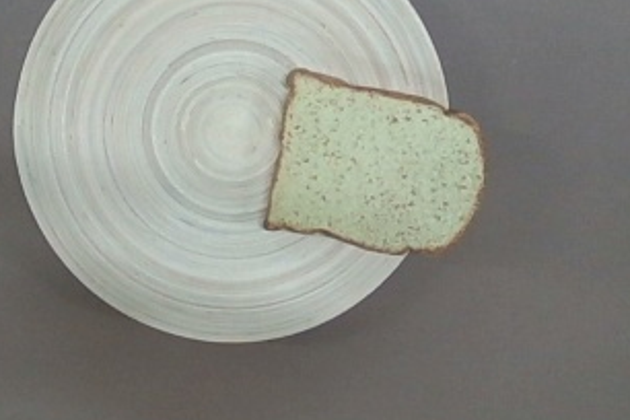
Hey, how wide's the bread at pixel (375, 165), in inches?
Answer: About 5.4 in.
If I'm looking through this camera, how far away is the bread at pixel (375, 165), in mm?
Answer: About 544 mm.
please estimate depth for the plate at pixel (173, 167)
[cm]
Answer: About 58.2 cm.
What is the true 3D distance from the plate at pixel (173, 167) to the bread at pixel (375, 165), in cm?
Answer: About 14.5 cm.
